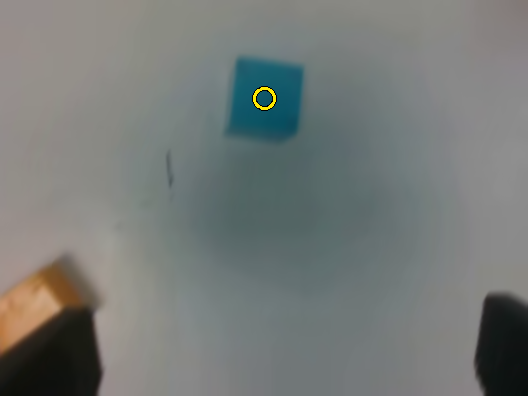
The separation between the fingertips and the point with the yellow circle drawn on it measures 0.191m.
